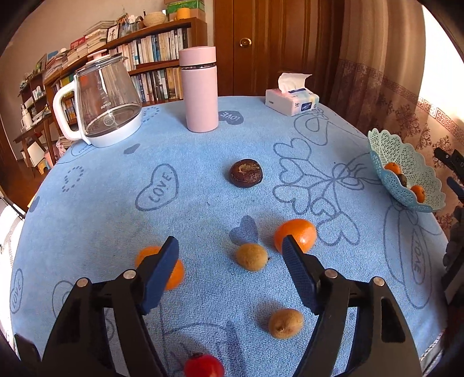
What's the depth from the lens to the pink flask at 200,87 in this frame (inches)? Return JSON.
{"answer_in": 10.2}
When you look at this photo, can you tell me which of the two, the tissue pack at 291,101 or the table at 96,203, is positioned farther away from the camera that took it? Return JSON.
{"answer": "tissue pack"}
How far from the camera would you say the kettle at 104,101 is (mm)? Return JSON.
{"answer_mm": 254}
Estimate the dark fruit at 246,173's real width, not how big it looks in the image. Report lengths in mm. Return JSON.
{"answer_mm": 41}
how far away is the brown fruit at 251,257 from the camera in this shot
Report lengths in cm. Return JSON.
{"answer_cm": 14.2}
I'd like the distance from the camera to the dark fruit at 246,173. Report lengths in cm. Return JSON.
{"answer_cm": 21.4}
